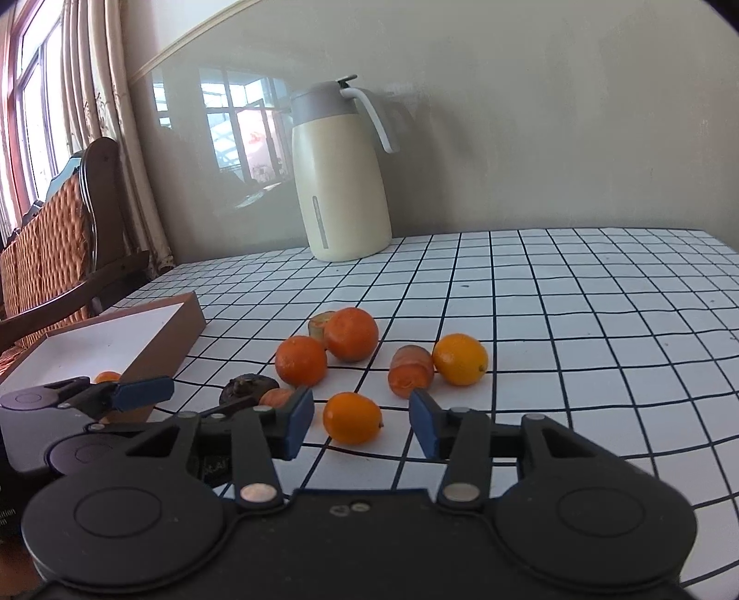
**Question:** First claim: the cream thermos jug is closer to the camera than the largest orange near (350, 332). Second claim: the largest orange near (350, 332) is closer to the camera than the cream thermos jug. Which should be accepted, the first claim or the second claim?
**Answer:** the second claim

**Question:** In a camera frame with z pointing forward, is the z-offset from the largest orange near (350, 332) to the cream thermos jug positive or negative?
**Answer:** positive

